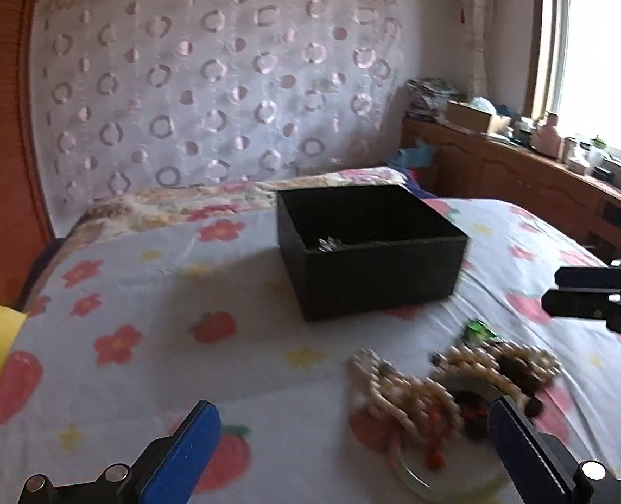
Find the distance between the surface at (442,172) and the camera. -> 190.8 cm
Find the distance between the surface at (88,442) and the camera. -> 14.1 cm
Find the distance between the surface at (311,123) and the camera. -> 206.3 cm
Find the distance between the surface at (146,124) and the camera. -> 174.4 cm
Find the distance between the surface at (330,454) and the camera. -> 14.4 cm
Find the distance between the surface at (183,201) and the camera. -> 125.1 cm
